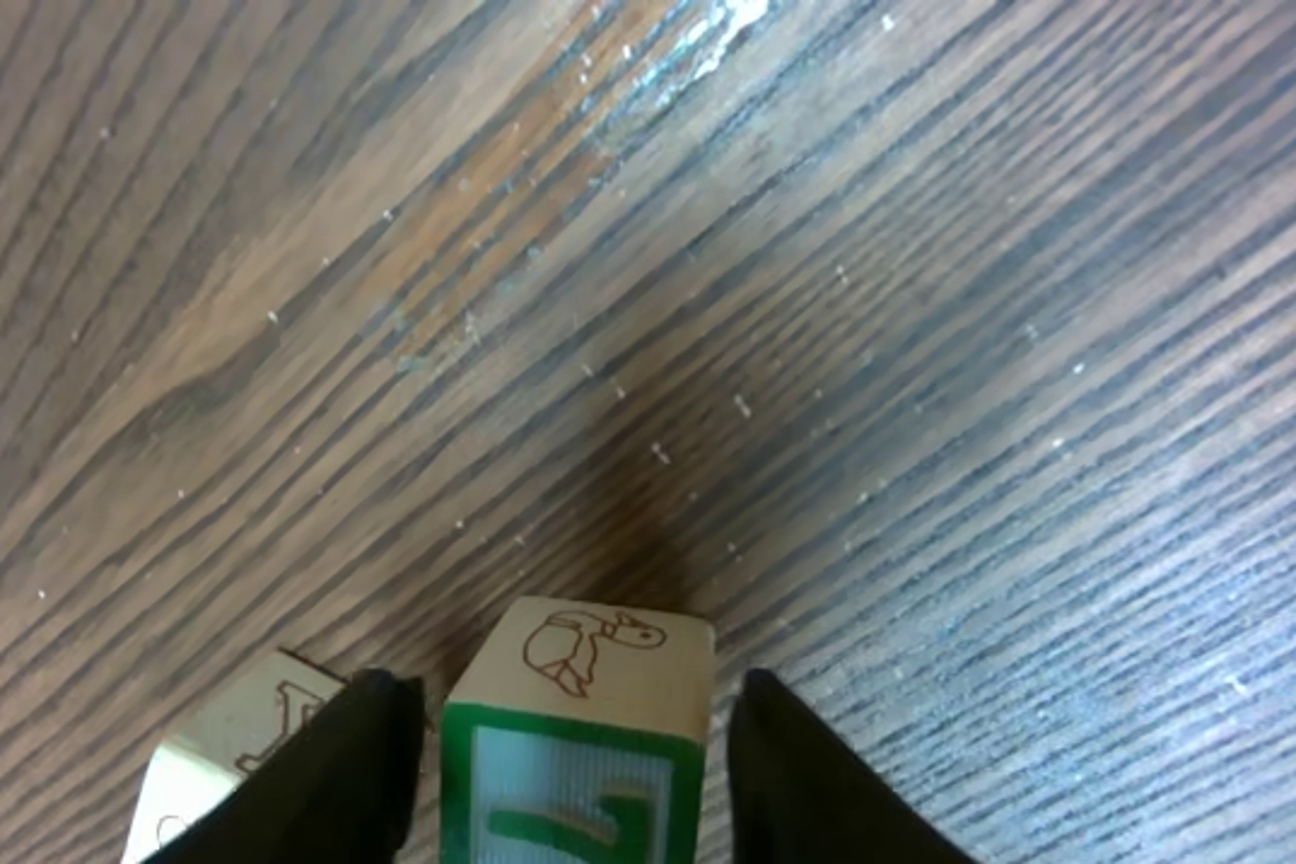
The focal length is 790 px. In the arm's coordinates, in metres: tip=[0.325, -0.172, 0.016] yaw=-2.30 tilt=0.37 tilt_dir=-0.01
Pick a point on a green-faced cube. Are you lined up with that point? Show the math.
Green-faced cube: pixel (570, 785)
Spot straight below the gripper: (541, 713)
Gap right in the picture ~ 0.005 m
Gap up in the picture ~ -0.003 m
Picture right, in the arm's axes = (cos(yaw), sin(yaw)) = (cos(-2.30), sin(-2.30)) = (-0.666, -0.746)
Picture up, in the arm's axes = (-sin(yaw), cos(yaw)) = (0.746, -0.666)
Move = gap right * picture right + gap up * picture up = 0.005 * (-0.666, -0.746) + (-0.003) * (0.746, -0.666) = (-0.006, -0.002) m
Goal = tip + move = (0.325, -0.172) + (-0.006, -0.002) = (0.319, -0.174) m
Length of the move = sqrt((-0.006)**2 + (-0.002)**2) = 0.006 m
Lined up (within 0.02 m)? 0.006 < 0.02, so yes
